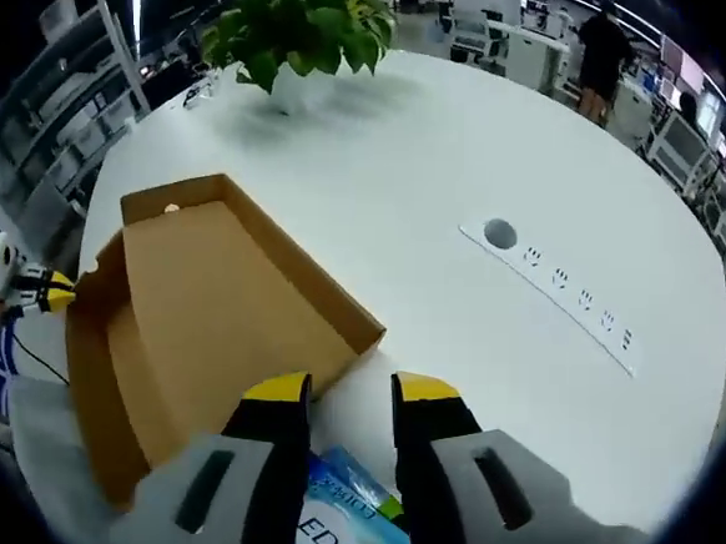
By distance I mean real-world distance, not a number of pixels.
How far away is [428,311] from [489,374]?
8.3 centimetres

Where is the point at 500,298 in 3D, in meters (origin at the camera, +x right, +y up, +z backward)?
(0.134, -0.027, -0.231)

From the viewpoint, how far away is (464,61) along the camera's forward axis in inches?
84.31

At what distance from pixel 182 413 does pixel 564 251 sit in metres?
0.395

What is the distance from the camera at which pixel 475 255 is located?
258 mm

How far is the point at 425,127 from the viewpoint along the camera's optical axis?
1.272ft

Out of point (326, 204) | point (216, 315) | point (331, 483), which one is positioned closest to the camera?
point (331, 483)

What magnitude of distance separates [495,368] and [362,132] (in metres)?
0.388

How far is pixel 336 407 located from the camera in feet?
0.655

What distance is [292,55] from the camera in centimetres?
29.4

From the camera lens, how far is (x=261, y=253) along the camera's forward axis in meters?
0.267

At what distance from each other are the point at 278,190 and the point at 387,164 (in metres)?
0.156

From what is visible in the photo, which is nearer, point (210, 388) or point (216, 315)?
point (210, 388)

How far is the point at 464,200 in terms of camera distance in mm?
297

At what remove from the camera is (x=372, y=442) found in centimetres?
18.2

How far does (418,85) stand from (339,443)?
0.672 m

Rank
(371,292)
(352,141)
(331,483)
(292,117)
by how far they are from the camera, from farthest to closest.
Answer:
(292,117), (352,141), (371,292), (331,483)

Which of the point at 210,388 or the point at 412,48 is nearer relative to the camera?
the point at 210,388

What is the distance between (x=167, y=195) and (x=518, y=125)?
59.5cm

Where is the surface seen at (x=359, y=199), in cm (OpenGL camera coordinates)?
(-0.3, 8.9, -31.4)

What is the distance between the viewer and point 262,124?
46.5cm

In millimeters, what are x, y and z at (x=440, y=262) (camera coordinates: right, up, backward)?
(79, 9, -258)

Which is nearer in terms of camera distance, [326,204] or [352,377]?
[352,377]
